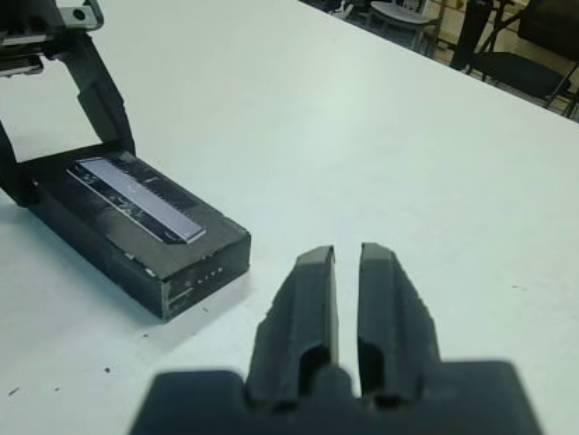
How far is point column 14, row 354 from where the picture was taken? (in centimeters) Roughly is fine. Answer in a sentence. The camera sees point column 14, row 354 at a depth of 17 centimeters.
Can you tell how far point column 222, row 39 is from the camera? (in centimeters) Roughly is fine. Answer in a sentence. The camera sees point column 222, row 39 at a depth of 54 centimeters.
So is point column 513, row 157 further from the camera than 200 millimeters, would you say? Yes
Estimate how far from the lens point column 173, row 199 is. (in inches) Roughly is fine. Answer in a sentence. The estimated depth of point column 173, row 199 from the camera is 9 inches.
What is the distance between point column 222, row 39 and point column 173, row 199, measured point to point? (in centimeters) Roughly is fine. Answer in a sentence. The actual distance between point column 222, row 39 and point column 173, row 199 is close to 36 centimeters.
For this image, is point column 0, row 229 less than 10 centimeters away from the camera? No
